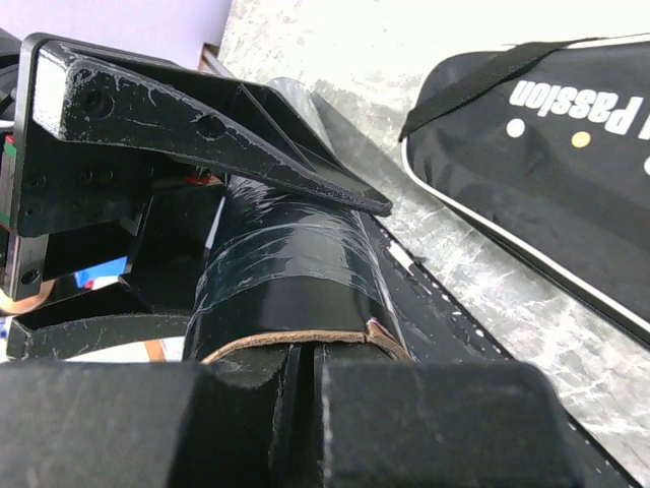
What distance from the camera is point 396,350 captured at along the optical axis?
0.086 m

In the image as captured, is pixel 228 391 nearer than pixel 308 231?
Yes

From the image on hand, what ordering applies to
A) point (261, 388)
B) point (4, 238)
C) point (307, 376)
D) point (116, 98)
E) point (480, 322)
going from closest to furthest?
1. point (261, 388)
2. point (307, 376)
3. point (116, 98)
4. point (4, 238)
5. point (480, 322)

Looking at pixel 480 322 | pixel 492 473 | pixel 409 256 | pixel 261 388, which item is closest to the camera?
pixel 492 473

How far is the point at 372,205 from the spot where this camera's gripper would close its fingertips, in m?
0.042

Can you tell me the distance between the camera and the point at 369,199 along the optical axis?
0.162 m

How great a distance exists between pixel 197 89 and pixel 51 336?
100 mm

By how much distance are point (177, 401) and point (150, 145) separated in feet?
0.333

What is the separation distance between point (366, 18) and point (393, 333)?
1.207ft

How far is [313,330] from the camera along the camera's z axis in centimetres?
8.9

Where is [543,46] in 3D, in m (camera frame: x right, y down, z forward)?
(0.124, -0.115, 0.231)

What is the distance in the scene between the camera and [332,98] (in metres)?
0.420

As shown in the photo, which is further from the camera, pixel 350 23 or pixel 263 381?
pixel 350 23

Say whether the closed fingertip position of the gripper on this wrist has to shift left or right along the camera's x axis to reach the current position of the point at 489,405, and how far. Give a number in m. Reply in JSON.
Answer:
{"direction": "right", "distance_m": 0.018}

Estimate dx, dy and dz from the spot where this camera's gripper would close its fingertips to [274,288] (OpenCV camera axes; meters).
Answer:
(-0.010, -0.007, -0.047)

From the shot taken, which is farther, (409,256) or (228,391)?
(409,256)

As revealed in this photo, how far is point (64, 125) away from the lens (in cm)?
10.1

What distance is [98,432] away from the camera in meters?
0.030

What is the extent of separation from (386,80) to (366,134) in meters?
0.052

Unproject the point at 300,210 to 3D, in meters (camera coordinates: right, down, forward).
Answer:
(-0.012, -0.011, 0.142)

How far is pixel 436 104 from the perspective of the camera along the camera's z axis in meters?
0.291

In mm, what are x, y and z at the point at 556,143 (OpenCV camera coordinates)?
(128, -56, 227)

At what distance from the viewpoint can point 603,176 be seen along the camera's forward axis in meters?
0.209

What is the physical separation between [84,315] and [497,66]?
10.39 inches

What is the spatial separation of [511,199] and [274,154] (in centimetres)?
16.9

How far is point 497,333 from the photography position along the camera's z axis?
290mm

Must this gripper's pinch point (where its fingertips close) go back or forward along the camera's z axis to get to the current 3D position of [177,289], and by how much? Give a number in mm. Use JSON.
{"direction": "forward", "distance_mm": 28}
